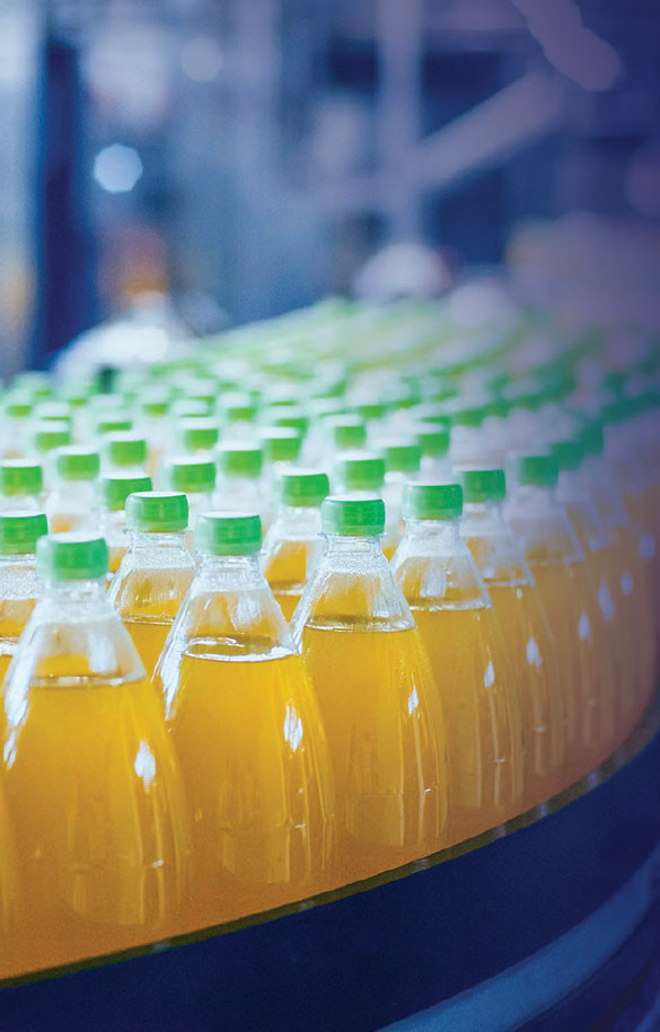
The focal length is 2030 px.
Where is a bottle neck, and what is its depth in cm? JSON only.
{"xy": [77, 592], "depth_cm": 89.9}
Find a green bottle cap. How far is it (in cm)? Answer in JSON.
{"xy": [72, 557], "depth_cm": 86.4}
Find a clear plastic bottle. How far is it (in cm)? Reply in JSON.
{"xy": [244, 735], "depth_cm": 94.4}
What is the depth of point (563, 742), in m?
1.141
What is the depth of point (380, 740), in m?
0.991
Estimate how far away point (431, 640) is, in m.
1.064
